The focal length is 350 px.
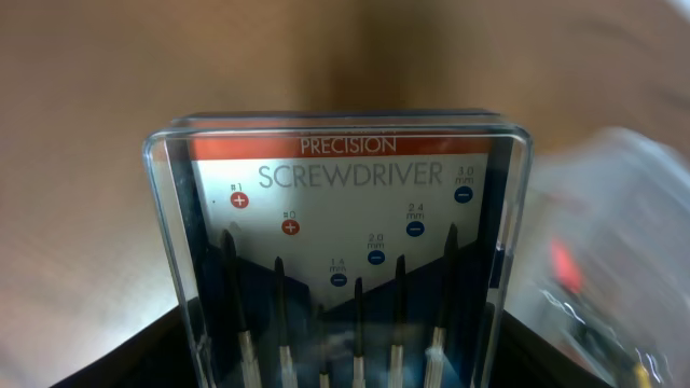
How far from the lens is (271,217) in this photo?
0.077 metres

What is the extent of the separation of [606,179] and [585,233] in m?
0.061

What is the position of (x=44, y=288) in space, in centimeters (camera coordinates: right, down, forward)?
(-20.9, 6.5, 23.9)

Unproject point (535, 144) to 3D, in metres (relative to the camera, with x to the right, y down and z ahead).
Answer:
(0.181, -0.048, 0.337)

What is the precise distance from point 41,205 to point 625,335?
0.532 m

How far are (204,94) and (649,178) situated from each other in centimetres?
44.8

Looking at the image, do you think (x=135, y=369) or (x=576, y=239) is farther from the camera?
(x=576, y=239)

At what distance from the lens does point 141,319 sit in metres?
0.253

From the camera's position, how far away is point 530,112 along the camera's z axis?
1.104 feet

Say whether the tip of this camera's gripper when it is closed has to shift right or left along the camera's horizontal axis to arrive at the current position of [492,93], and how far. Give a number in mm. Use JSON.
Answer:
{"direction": "right", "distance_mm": 136}

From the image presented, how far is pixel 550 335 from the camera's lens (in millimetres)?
336

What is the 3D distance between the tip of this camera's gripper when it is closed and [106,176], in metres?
0.236

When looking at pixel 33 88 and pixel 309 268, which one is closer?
pixel 309 268

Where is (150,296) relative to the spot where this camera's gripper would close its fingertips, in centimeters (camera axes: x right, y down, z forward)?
(-14.3, 4.1, 15.9)

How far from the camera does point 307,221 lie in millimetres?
77

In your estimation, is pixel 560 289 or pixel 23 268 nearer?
pixel 23 268

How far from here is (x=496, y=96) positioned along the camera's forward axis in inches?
12.90

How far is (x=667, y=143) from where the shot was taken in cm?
37.7

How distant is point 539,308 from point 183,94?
1.202 feet

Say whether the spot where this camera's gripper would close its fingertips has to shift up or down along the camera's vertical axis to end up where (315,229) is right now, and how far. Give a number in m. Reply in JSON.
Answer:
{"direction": "up", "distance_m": 0.026}

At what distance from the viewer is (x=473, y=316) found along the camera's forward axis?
0.081 m

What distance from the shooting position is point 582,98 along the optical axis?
0.352 m

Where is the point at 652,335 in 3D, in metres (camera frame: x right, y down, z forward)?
(0.323, 0.150, 0.367)

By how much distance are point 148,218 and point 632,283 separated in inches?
18.21

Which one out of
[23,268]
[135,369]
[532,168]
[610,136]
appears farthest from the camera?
[610,136]

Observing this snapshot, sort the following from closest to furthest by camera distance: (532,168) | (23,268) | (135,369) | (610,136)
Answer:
(135,369) < (23,268) < (532,168) < (610,136)

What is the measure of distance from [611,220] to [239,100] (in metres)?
0.379
